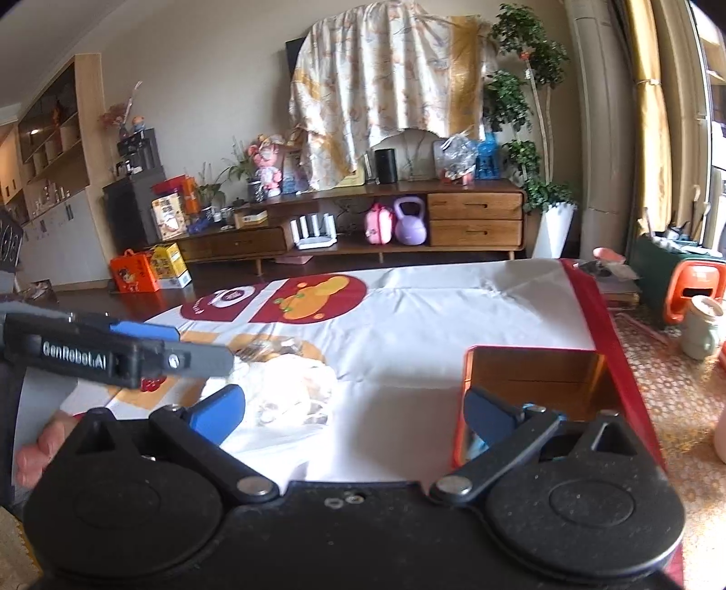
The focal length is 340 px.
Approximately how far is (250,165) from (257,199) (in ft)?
0.902

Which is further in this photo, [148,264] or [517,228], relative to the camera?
[148,264]

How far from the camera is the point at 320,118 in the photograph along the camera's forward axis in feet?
5.575

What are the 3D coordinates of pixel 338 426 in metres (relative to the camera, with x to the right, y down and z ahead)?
(-0.020, 0.136, 0.374)

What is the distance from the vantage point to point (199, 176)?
2.172m

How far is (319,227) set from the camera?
6.582 ft

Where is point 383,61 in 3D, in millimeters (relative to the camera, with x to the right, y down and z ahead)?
(149, -1358, 1486)

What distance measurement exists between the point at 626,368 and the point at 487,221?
138.7cm

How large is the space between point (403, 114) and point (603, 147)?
3.536ft

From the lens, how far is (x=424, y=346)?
1.619 ft

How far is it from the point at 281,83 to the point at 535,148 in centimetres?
154.2

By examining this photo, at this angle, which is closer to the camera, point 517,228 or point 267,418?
point 267,418

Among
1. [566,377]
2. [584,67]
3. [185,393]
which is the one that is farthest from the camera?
[584,67]

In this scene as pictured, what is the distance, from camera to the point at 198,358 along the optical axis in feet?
0.546

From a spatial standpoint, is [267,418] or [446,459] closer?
[446,459]

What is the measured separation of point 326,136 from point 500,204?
103.1 cm

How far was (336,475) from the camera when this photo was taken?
0.313 meters

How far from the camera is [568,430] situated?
80 millimetres

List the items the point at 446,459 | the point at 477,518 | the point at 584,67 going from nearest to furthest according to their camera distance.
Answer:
the point at 477,518 < the point at 446,459 < the point at 584,67

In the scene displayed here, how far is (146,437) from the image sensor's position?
0.265 ft

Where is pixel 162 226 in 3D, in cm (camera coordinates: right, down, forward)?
(-139.5, -59.4, 209.3)

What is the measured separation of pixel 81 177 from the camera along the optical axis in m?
2.096

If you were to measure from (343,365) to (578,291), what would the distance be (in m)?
0.404
